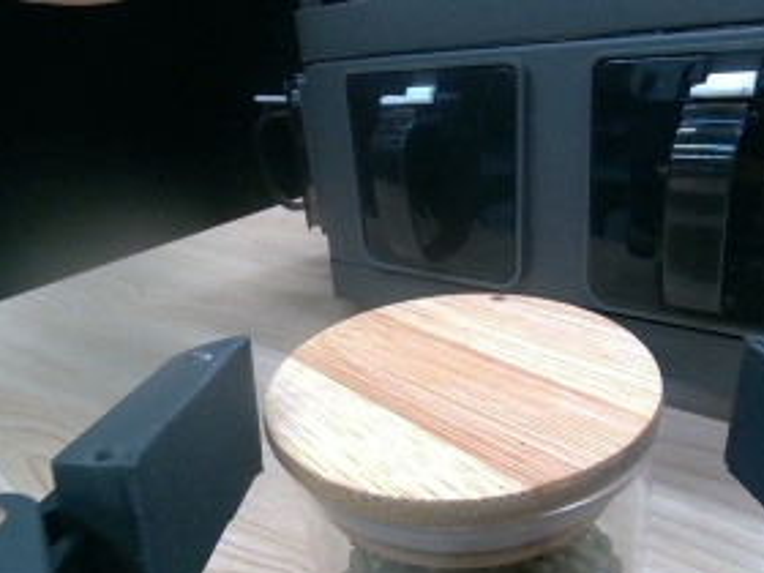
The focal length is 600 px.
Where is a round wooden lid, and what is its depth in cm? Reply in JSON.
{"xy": [462, 407], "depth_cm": 11.1}
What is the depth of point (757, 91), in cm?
18.8
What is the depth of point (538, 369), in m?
0.122
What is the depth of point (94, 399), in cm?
30.0
